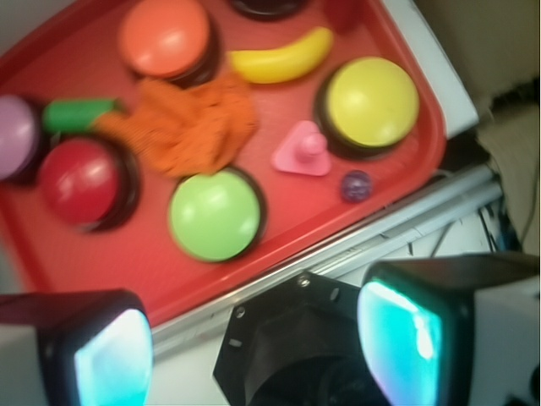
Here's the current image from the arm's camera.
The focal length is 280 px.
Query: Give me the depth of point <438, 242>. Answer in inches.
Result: about 9.9 in
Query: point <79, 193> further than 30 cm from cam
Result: no
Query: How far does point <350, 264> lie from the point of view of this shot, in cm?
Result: about 23.8 cm
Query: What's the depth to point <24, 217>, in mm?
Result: about 253 mm
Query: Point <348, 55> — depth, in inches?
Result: about 9.7 in
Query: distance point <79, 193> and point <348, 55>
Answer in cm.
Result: about 26.0 cm
